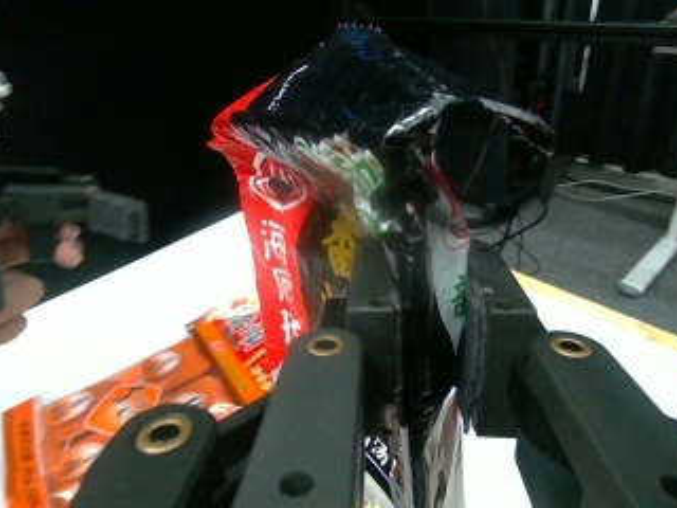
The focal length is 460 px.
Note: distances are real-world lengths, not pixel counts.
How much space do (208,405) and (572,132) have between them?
2.103 meters

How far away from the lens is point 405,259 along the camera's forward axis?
3.40 inches

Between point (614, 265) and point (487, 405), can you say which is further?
point (614, 265)

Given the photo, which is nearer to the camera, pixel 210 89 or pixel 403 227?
pixel 403 227

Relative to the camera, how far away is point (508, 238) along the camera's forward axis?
1.672 meters

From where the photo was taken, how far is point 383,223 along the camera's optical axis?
0.087m

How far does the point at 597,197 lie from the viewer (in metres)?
1.831

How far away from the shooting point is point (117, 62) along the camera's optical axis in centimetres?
114.6

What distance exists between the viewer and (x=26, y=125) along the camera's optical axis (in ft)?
3.511

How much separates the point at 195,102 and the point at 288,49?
36.2cm

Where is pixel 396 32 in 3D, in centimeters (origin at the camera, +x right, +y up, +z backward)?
(17.6, 66.1, -135.9)

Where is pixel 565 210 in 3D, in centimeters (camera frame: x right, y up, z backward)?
(92.1, 17.6, -178.6)

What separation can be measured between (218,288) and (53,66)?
0.823 meters

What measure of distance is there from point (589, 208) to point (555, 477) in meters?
1.975

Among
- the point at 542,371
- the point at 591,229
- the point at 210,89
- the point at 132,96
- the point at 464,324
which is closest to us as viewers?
the point at 542,371

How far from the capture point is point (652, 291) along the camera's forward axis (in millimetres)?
1334

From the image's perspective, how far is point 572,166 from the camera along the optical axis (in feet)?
6.801

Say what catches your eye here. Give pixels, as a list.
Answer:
- pouch [352, 191]
